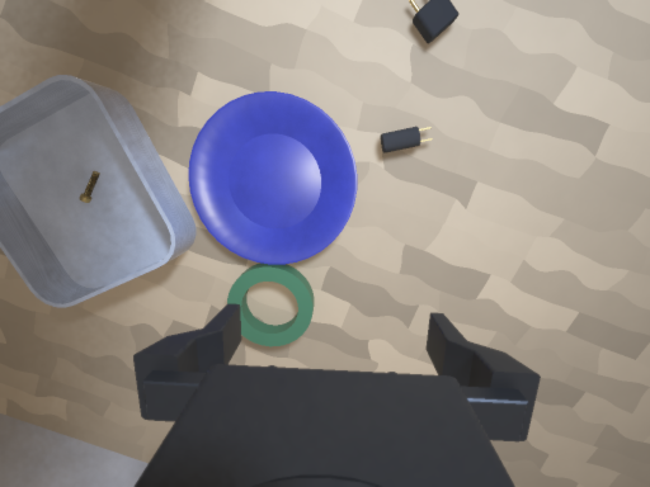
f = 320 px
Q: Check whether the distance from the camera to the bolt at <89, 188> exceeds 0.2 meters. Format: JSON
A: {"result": true}
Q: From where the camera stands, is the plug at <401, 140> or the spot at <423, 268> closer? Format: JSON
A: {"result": "plug at <401, 140>"}
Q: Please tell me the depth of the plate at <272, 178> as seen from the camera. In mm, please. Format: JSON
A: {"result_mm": 397}
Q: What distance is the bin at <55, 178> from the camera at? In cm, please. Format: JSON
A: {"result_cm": 41.2}
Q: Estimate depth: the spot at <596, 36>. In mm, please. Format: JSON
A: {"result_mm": 346}
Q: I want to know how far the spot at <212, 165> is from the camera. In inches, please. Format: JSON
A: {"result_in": 15.3}
